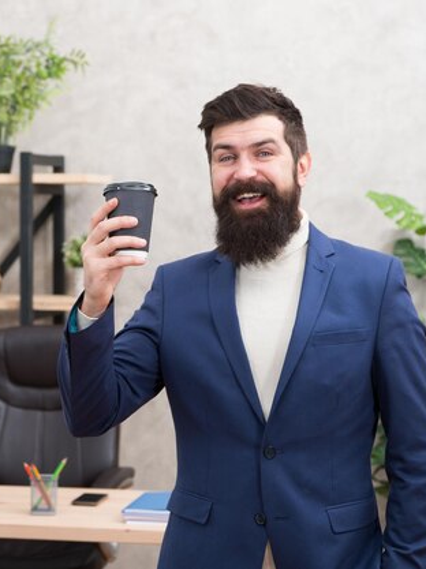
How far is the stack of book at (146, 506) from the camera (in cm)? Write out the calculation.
Endpoints: (121, 511), (169, 513)
Actual span ≈ 11.2 cm
Apparent span = sqrt((169 - 121)^2 + (513 - 511)^2) = 48 px
Focal length ≈ 1120 px
Depth = focal length * actual span / apparent span = 1120 * 11.2 / 48 = 261.3 cm
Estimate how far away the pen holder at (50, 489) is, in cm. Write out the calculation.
Endpoints: (44, 473), (44, 514)
Actual span ≈ 10.1 cm
Apparent span = 514 - 473 = 41 px
Depth = focal length * actual span / apparent span = 1120 * 10.1 / 41 = 275.9 cm
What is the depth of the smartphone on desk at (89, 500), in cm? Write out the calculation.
Endpoints: (71, 503), (107, 494)
Actual span ≈ 9.6 cm
Apparent span = sqrt((107 - 71)^2 + (503 - 494)^2) = 37 px
Depth = focal length * actual span / apparent span = 1120 * 9.6 / 37 = 290.6 cm
